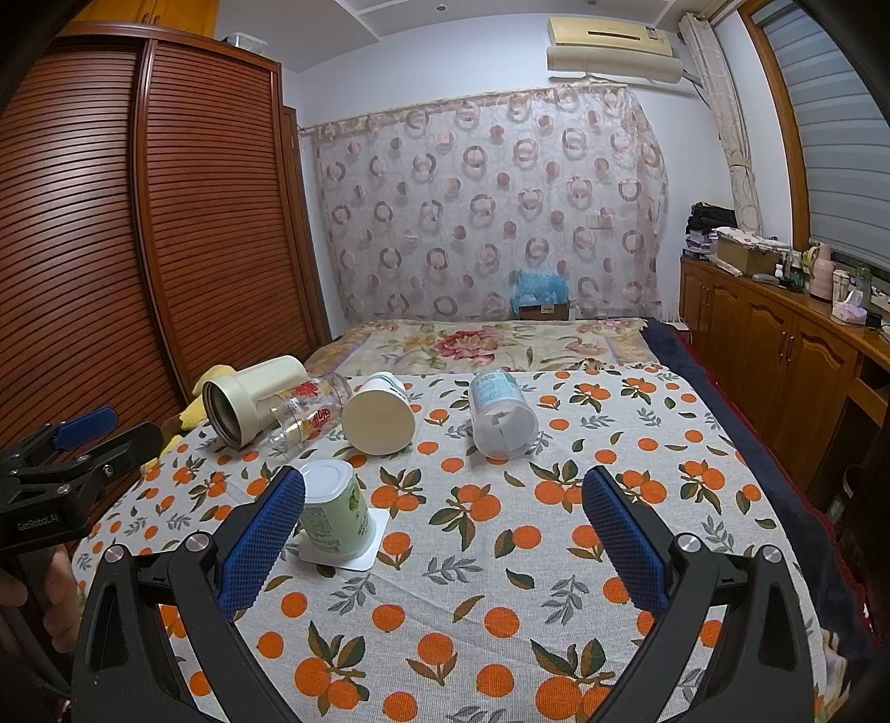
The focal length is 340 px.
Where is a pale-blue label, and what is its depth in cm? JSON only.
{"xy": [496, 389], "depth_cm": 31.0}
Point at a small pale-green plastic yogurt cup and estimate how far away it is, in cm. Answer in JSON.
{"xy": [334, 512], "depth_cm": 20.1}
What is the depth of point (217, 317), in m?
0.937
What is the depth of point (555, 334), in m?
1.337
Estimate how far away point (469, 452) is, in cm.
32.0
